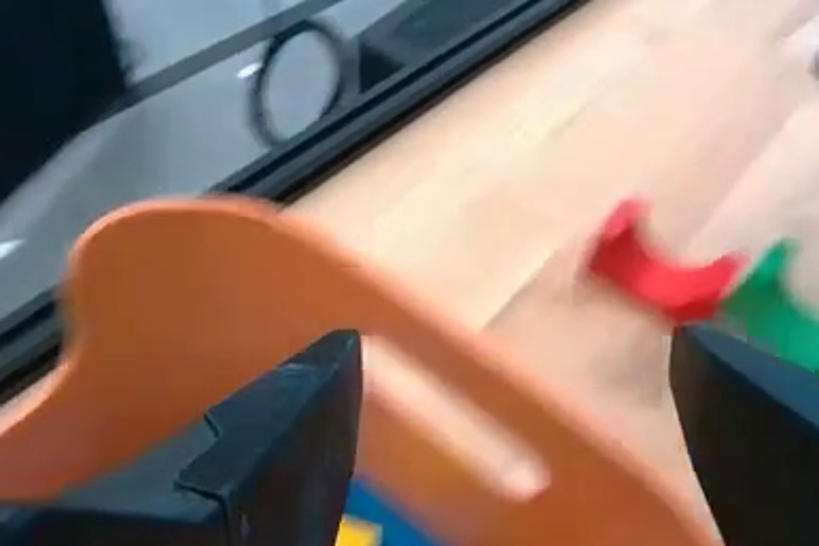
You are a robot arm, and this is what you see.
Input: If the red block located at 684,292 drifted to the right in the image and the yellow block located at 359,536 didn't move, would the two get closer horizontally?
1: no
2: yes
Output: 1
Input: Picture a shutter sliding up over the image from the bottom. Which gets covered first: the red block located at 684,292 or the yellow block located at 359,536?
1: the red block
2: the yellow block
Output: 2
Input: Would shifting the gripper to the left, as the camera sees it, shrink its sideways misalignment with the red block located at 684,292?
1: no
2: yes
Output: 1
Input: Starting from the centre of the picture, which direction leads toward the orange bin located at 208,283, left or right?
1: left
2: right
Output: 1
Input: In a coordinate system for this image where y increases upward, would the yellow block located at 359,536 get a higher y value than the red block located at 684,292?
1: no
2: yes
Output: 1
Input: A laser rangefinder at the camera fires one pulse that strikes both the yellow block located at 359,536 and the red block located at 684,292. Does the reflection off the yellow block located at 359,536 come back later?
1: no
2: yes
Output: 1
